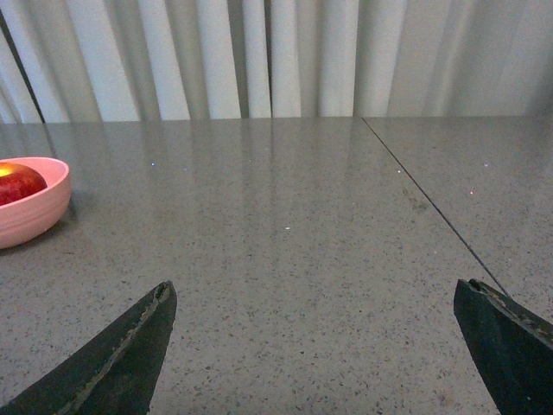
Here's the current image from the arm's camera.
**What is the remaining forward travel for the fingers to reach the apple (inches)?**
9.0

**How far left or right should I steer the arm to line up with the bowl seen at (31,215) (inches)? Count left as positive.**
9.2

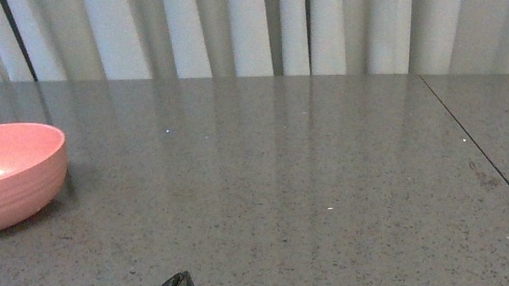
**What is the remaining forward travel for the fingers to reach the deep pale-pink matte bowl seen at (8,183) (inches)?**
7.3

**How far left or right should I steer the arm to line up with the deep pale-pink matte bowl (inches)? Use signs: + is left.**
9.2

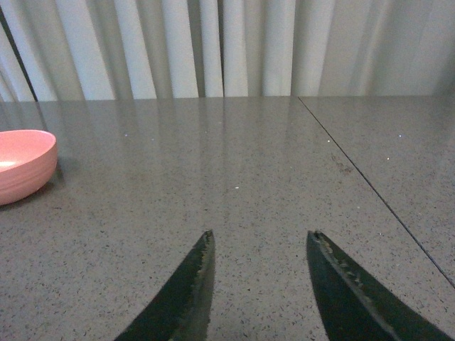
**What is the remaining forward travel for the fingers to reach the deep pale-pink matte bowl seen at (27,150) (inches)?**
11.2

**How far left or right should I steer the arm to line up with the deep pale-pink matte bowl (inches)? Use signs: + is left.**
11.5

